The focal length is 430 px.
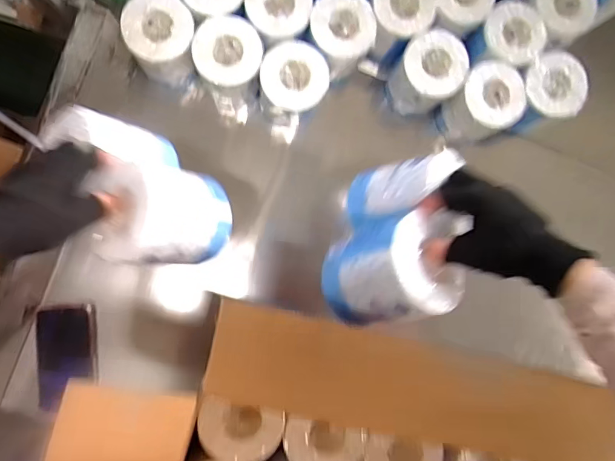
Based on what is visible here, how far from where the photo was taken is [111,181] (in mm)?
397

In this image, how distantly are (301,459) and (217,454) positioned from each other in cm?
9.4

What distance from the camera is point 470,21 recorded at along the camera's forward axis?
0.637 metres

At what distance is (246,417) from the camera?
488mm

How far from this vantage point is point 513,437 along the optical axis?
451 millimetres

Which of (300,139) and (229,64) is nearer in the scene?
(229,64)

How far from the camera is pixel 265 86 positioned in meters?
0.610

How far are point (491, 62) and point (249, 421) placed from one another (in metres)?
0.588

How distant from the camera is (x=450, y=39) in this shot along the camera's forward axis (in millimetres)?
634

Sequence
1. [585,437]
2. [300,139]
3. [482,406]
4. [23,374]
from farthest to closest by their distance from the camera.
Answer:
[300,139] > [23,374] > [482,406] > [585,437]

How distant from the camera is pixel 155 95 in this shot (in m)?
0.716

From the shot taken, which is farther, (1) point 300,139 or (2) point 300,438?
(1) point 300,139

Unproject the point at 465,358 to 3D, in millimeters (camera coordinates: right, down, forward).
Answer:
(174, 141, 478)

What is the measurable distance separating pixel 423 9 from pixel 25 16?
569 mm

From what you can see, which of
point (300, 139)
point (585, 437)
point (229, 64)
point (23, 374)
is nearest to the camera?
point (585, 437)

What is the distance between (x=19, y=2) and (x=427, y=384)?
748mm

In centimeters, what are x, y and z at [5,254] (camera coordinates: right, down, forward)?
(-23.1, 1.8, 33.2)

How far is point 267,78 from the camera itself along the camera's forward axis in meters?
0.607

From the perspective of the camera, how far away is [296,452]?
489 millimetres

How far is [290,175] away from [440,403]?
1.783ft

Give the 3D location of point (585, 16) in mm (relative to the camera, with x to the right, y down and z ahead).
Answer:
(417, -322, 652)

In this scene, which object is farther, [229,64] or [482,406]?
[229,64]

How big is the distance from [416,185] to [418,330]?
18.8 cm
